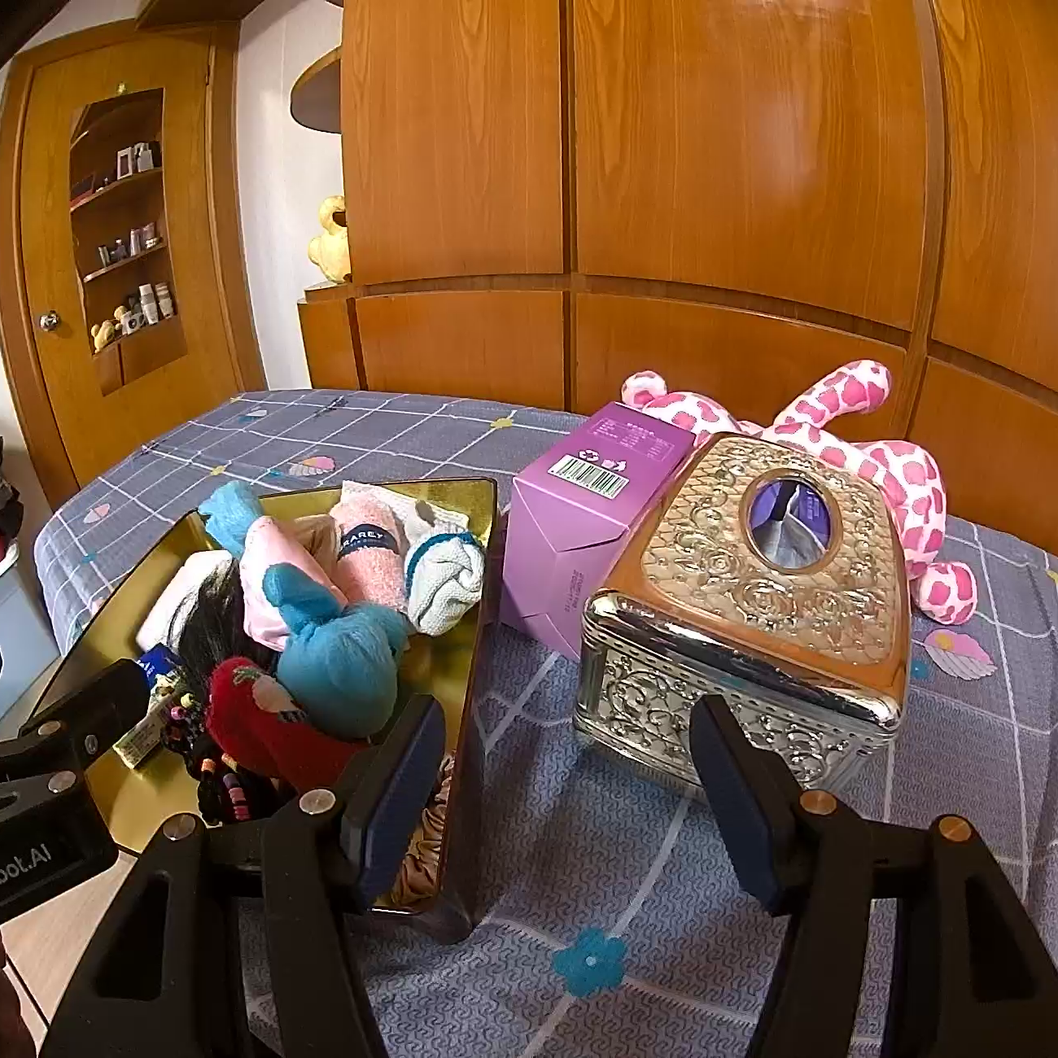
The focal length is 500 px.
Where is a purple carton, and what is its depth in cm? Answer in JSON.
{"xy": [578, 530], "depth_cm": 22.3}
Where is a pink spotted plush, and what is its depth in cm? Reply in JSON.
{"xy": [863, 448], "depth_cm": 26.8}
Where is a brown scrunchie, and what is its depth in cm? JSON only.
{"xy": [423, 855], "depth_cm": 16.8}
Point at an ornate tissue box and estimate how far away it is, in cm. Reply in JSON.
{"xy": [757, 603], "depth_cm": 15.7}
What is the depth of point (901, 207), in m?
0.294
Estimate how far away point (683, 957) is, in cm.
14.6
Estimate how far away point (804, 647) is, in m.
0.144
